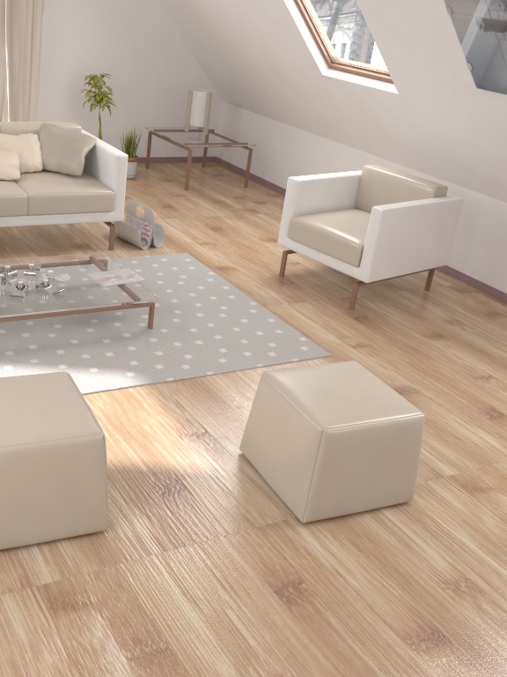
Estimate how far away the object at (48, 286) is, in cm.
395.4
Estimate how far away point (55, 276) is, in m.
4.073
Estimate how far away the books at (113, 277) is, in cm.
422.6
